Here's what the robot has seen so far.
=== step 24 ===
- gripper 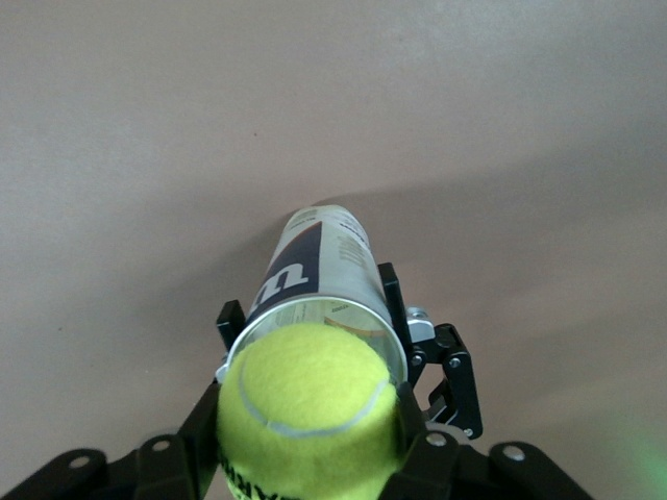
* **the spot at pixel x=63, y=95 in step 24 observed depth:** 32 cm
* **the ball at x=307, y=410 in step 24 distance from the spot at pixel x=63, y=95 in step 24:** 34 cm
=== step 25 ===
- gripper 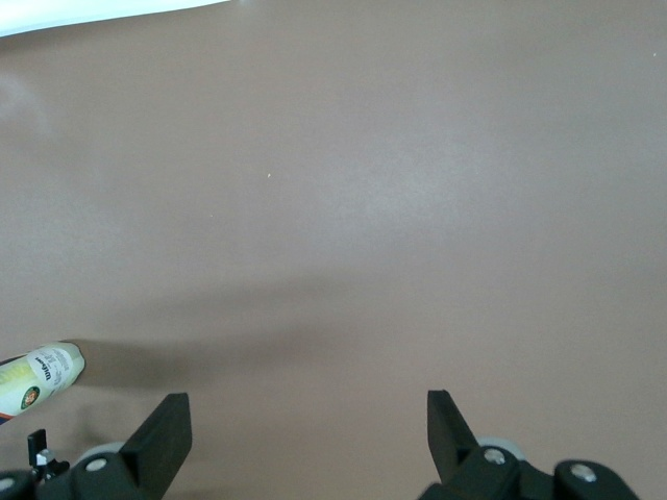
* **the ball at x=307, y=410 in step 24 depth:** 12 cm
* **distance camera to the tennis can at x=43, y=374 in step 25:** 54 cm
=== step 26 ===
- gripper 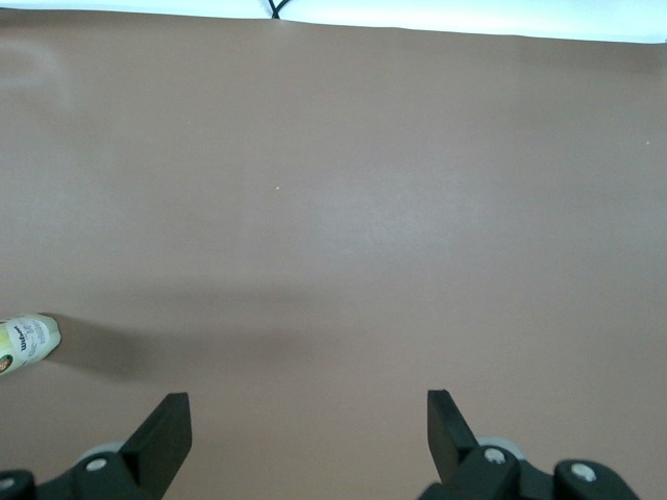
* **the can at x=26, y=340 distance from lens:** 55 cm
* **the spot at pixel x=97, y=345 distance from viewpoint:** 63 cm
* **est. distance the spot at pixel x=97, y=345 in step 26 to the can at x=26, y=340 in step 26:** 10 cm
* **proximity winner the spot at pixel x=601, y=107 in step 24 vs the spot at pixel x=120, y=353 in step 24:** The spot at pixel x=601, y=107 in step 24
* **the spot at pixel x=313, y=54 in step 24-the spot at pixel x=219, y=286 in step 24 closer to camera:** The spot at pixel x=313, y=54 in step 24
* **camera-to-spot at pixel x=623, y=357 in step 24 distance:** 41 cm
